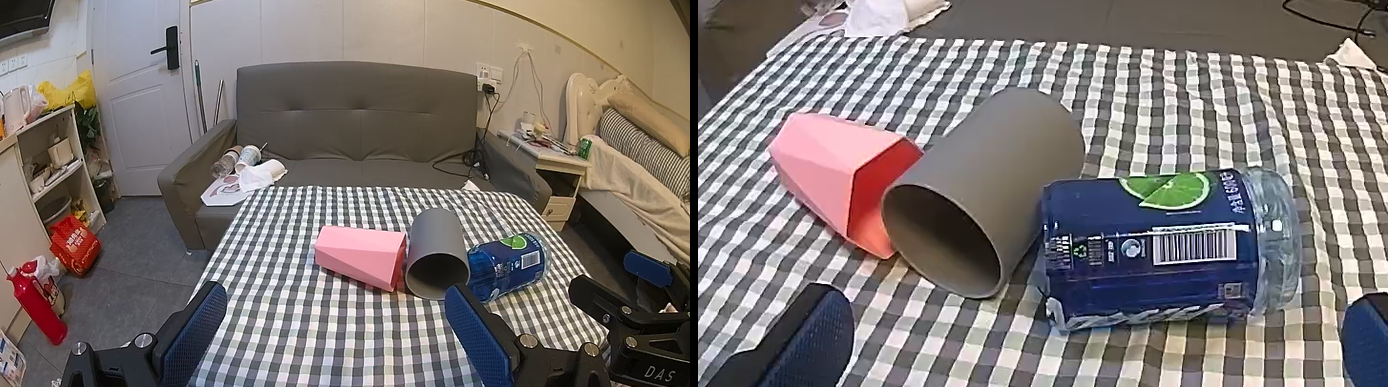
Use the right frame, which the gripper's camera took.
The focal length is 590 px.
Prompt: is the bottle at (1164, 249) thinner than 0.03 meters across
Response: No.

Prompt: Which one's nearer, the bottle at (1164, 249) or the pink cup at (844, 173)?
Response: bottle

Prompt: What is the true length of the bottle at (1164, 249), not its size in pixels in metres? No need to be exact. Number only.
Response: 0.11

